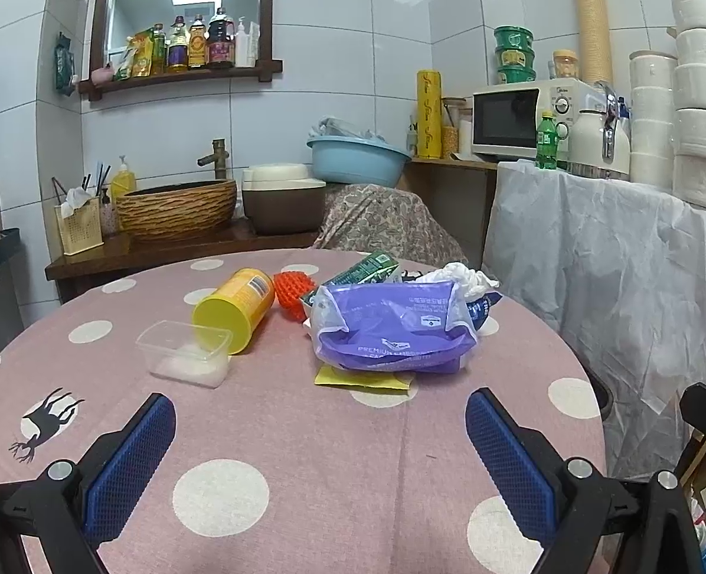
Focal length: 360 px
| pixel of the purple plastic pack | [394, 335] |
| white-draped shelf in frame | YES |
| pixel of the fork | Not in the image |
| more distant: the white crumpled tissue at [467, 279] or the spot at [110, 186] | The spot at [110, 186] |
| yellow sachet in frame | YES |
